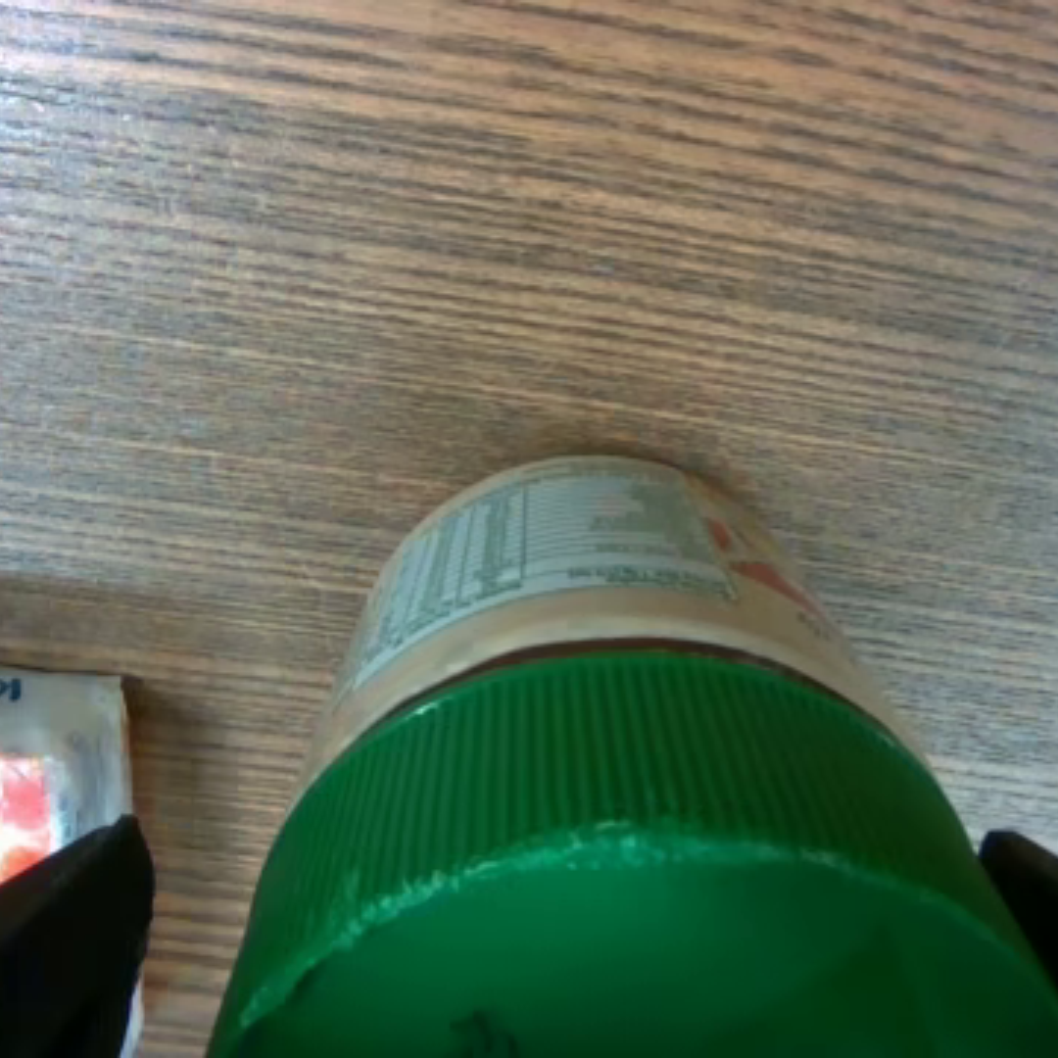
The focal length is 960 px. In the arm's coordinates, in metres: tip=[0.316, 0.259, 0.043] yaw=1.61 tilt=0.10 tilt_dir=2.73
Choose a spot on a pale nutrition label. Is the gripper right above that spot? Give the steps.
Pale nutrition label: at (598, 524)
Where the gripper would land: (542, 638)
Gap right in the image ~ 0.006 m
Gap up in the image ~ 0.029 m
Image right, in the arm's axes = (cos(yaw), sin(yaw)) = (cos(1.61), sin(1.61)) = (-0.039, 0.999)
Image up, in the arm's axes = (-sin(yaw), cos(yaw)) = (-0.999, -0.039)
Move = gap right * image right + gap up * image up = 0.006 * (-0.039, 0.999) + 0.029 * (-0.999, -0.039) = (-0.029, 0.005) m
New position = tip + move = (0.316, 0.259) + (-0.029, 0.005) = (0.287, 0.264) m
Distance to move = sqrt((-0.029)**2 + 0.005**2) = 0.029 m
Lined up (within 0.02 m)? 0.029 >= 0.02, so no
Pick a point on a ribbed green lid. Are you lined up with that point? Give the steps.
Ribbed green lid: at (621, 856)
Where the gripper would land: (542, 638)
Gap right in the image ~ 0.003 m
Gap up in the image ~ 0.025 m (as if seen from straight overhead; perspective puts the point's pixel below the landing spot)
Image right, in the arm's axes = (cos(yaw), sin(yaw)) = (cos(1.61), sin(1.61)) = (-0.039, 0.999)
Image up, in the arm's axes = (-sin(yaw), cos(yaw)) = (-0.999, -0.039)
Move = gap right * image right + gap up * image up = 0.003 * (-0.039, 0.999) + 0.025 * (-0.999, -0.039) = (-0.025, 0.002) m
New position = tip + move = (0.316, 0.259) + (-0.025, 0.002) = (0.291, 0.261) m
Distance to move = sqrt((-0.025)**2 + 0.002**2) = 0.025 m
Lined up (within 0.02 m)? 0.025 >= 0.02, so no
